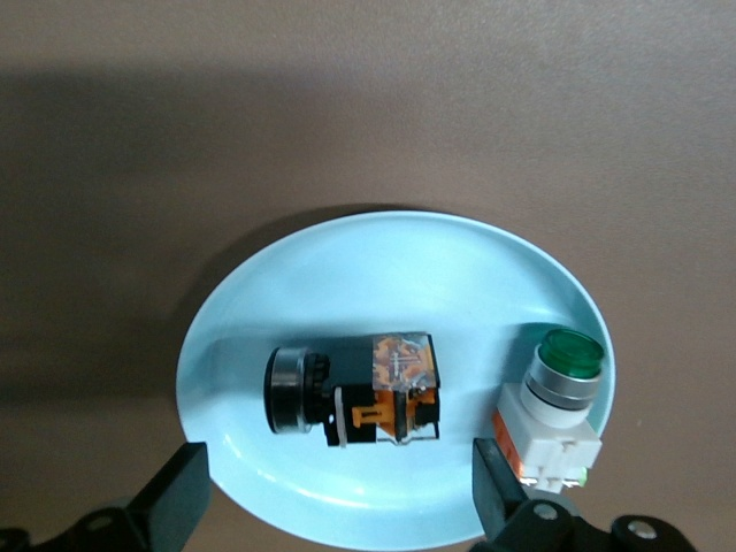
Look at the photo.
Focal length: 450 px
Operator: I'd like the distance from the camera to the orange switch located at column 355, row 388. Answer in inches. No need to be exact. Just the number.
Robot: 6
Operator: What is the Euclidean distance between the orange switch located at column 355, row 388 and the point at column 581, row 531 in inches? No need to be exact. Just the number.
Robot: 3
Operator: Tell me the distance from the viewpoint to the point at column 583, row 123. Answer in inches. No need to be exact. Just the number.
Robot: 6
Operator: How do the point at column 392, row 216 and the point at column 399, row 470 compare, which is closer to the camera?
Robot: point at column 392, row 216
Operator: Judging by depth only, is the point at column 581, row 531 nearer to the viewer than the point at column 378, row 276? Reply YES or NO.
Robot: YES.
